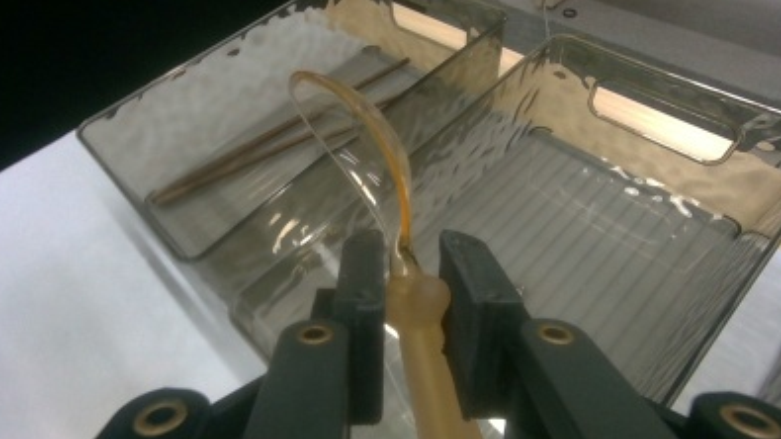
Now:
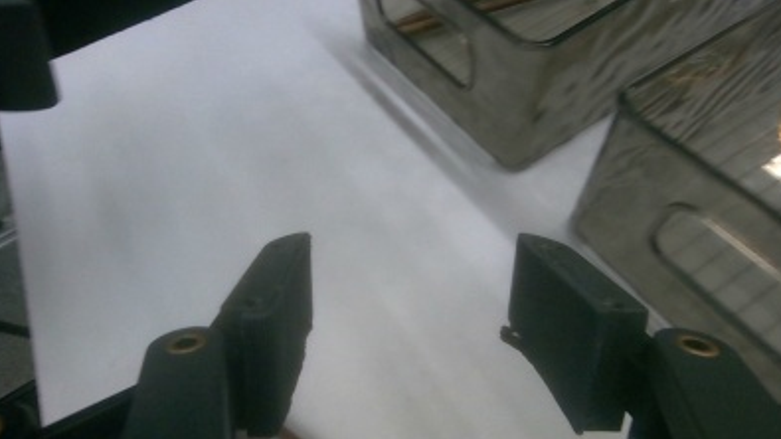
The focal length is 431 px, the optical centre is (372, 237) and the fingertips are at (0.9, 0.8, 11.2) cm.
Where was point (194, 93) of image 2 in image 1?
out of view
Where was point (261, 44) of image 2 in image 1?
[56, 216]
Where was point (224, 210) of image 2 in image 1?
[8, 399]
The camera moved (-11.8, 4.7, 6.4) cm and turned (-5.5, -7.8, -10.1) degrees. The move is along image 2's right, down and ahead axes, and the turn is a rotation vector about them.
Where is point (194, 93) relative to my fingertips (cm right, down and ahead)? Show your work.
In image 1: out of view, so can't triangulate
Depth by eye: about 28.9 cm
Right of the camera = (x - centre x) * depth / focal length = (194 - 372) * 28.9 / 431 = -11.9 cm
Down from the camera = (y - centre y) * depth / focal length = (93 - 237) * 28.9 / 431 = -9.7 cm
Offset = (right, down, depth) - fingertips = (-11.9, -9.7, 28.9) - (0.9, 0.8, 11.2) = (-12.8, -10.5, 17.7) cm
Between the fingers? no
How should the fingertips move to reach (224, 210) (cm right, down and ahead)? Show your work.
In image 1: (8, 399)
Lens distortion: small
Corrected for the turn = (8, 399) rotated by (5.5, 7.8, 10.1) degrees = (89, 287)
Shift in x = 89 - 224 = -135 px
Pixels from centre = 89 - 372 = -283 px
Depth = (focal length * move right - pixels from centre * move ahead) / shift = (431 * (-11.8) - (-283) * 6.4) / (-135) = (-5085.8 - (-1811.2)) / (-135) = -3274.6 / (-135) = 24.3 cm
Right of the camera = (x - centre x) * depth / focal length = (224 - 372) * 24.3 / 431 = -8.3 cm
Down from the camera = (y - centre y) * depth / focal length = (210 - 237) * 24.3 / 431 = -1.5 cm
Offset = (right, down, depth) - fingertips = (-8.3, -1.5, 24.3) - (0.9, 0.8, 11.2) = (-9.2, -2.3, 13.1) cm
Between the fingers? no
